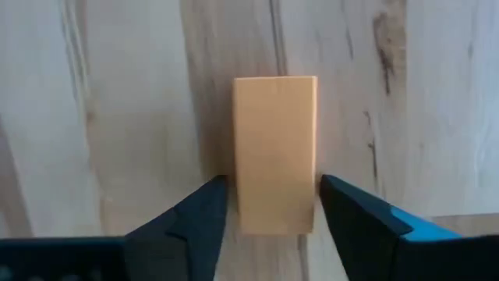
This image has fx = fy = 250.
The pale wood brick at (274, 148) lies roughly 2.2 centimetres from the fingertips.
